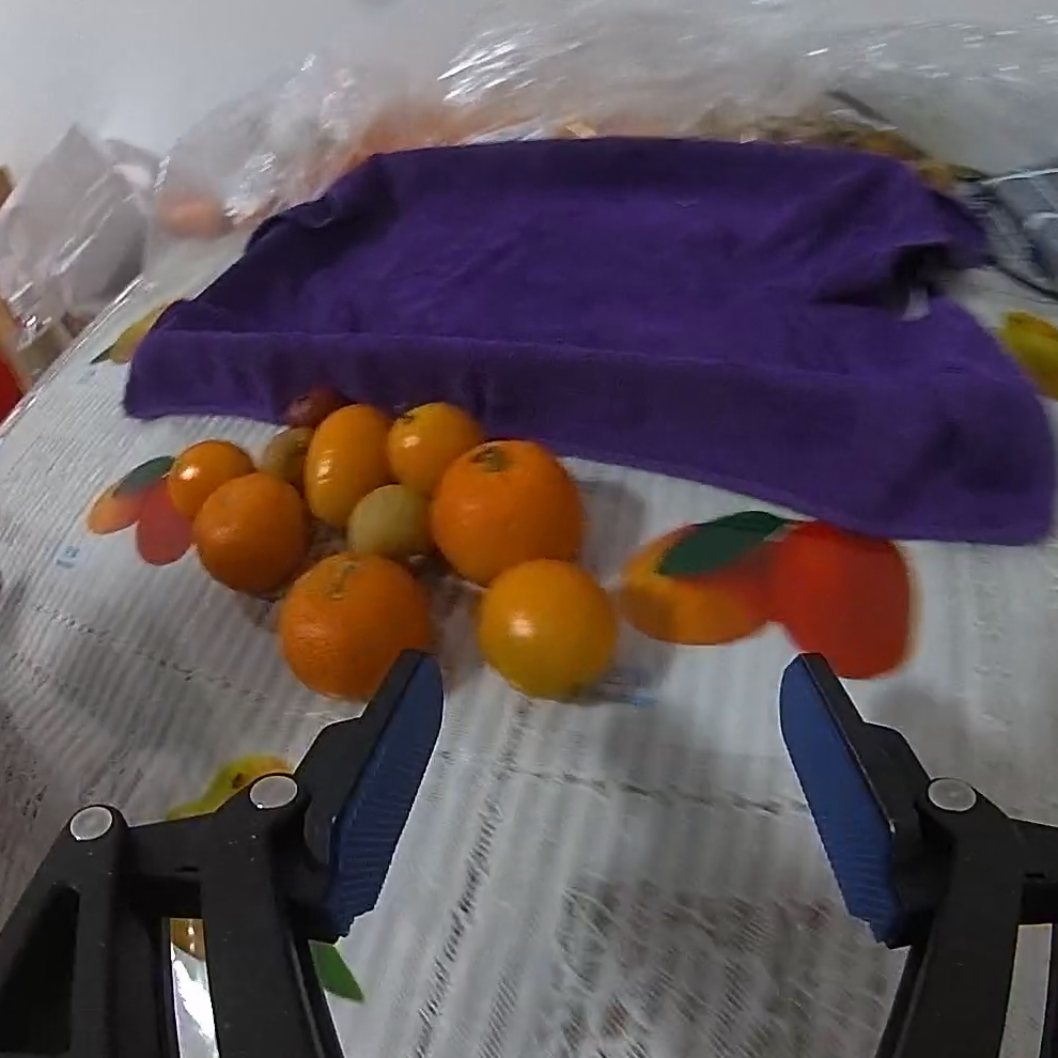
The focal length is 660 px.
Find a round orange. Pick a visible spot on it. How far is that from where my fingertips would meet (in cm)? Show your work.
Where the fingertips would meet: pixel (613, 676), depth ≈ 12.9 cm
Round orange: pixel (503, 507), depth ≈ 16.8 cm
Forward = object depth − fingertip depth = 16.8 − 12.9 = 3.9 cm
Right of the fingertips ≈ -2.8 cm
Down from the fingertips ≈ -3.3 cm
Distance = √(forward² + right² + down²) = √(3.9² + (-2.8)² + (-3.3)²) = 5.8 cm
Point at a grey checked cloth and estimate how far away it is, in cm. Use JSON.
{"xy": [1051, 228], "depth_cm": 24.6}
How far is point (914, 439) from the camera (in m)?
0.171
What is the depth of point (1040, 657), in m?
0.150
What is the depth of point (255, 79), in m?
0.457
